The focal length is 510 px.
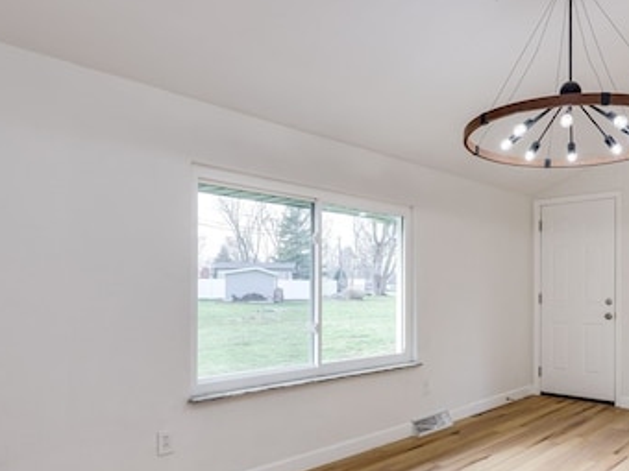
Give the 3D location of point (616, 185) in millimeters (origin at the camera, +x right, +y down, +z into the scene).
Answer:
(3036, -521, 4717)

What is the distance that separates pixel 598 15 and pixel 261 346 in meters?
2.90

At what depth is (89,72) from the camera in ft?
9.43

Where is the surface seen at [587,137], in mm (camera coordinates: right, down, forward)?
(2458, -894, 4321)

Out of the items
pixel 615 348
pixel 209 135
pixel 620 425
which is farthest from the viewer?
pixel 615 348

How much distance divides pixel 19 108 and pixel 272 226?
55.8 inches

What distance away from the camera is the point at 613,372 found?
15.0 ft

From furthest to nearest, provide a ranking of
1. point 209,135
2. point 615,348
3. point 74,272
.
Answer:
point 615,348, point 209,135, point 74,272

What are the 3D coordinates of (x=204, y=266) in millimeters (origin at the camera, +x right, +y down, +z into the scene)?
(-612, 201, 3210)

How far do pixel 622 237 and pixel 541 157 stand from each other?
1.24 metres

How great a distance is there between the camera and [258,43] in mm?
2870

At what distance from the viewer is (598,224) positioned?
485 cm

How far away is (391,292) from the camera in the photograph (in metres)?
4.14

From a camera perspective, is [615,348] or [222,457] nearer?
[222,457]

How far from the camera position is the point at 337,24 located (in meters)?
2.81

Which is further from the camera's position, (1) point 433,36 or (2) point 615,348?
(2) point 615,348

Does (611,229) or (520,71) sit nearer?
(520,71)

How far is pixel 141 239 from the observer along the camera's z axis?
9.64 ft

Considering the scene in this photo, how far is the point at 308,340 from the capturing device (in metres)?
3.62

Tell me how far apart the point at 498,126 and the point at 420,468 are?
2612mm

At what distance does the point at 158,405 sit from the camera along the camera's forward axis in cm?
287

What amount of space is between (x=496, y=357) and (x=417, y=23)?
335 cm

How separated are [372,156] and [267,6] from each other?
160 cm
